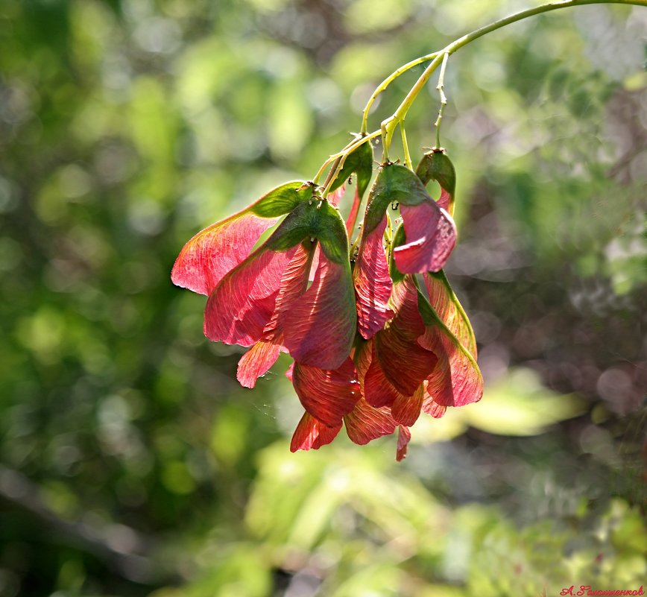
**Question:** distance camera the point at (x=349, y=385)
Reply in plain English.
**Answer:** Approximately 7.4 in.

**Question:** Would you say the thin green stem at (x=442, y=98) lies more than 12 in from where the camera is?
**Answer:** No

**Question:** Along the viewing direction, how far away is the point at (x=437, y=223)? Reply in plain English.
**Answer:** It's roughly 7.1 in from the lens.

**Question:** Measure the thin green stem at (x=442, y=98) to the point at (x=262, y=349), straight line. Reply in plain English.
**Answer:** Straight line: 2.0 in.

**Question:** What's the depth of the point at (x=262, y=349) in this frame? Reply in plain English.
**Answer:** Its depth is about 7.8 in.

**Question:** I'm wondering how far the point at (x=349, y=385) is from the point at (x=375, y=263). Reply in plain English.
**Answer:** Best guess: 0.8 in.

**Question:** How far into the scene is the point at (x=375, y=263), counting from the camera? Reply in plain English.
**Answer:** That's 7.5 in.

